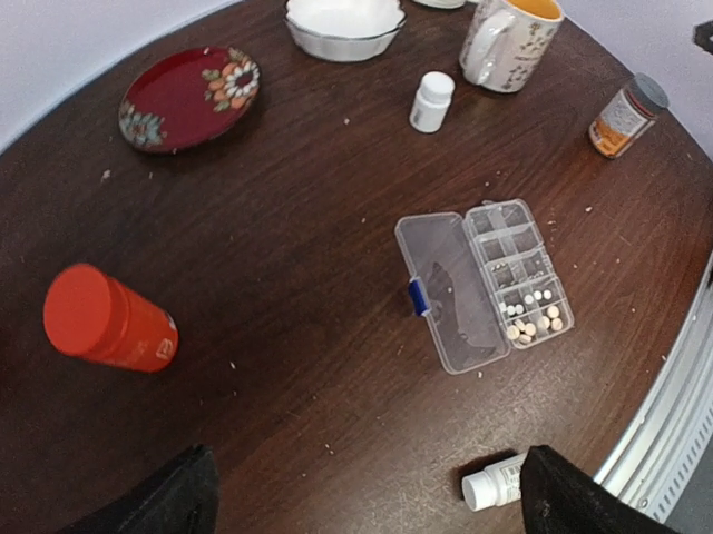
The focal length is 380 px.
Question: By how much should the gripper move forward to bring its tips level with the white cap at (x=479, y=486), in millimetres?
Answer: Roughly 88 mm

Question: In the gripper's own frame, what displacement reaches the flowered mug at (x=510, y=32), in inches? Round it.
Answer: Right 6 in, up 7 in and forward 13 in

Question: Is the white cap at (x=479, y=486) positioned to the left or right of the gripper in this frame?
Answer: Right

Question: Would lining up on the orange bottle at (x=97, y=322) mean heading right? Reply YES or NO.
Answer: NO

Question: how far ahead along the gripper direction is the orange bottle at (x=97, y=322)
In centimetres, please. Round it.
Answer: Roughly 8 cm

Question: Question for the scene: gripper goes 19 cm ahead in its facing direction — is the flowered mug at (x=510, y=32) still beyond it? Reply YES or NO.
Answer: YES

